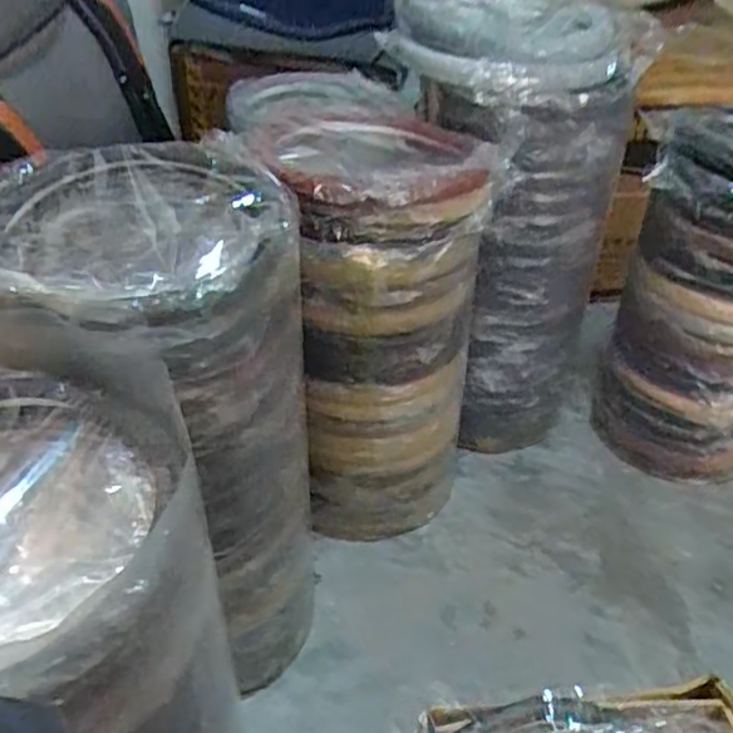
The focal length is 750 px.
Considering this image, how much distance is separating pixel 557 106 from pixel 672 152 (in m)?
0.261

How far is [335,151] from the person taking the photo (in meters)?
1.143

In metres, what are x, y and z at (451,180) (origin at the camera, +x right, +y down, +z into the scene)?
(0.120, -0.265, 1.064)

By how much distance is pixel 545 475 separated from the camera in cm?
159.0

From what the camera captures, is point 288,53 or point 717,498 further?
point 288,53

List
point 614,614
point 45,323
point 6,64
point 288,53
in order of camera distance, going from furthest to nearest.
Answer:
point 288,53
point 6,64
point 614,614
point 45,323

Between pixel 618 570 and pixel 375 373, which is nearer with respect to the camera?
pixel 375 373

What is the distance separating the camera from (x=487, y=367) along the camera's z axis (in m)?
1.496

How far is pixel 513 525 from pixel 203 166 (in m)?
0.918

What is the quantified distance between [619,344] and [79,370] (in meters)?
1.158

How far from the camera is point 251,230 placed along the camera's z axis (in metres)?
0.854

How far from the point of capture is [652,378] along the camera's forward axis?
1.520 m

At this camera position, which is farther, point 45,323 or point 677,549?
point 677,549

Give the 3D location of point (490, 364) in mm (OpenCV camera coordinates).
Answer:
(247, -4, 1493)

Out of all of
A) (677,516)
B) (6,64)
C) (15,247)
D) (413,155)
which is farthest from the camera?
(6,64)

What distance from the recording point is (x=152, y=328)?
783 millimetres

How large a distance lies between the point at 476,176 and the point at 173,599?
2.423 feet

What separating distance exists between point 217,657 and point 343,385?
2.027 feet

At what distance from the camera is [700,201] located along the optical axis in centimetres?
128.9

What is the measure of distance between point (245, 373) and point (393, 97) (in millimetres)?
1070

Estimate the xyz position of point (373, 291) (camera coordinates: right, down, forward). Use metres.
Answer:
(0.010, -0.113, 1.129)

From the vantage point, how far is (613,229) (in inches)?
69.67

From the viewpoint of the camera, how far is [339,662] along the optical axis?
129.4cm
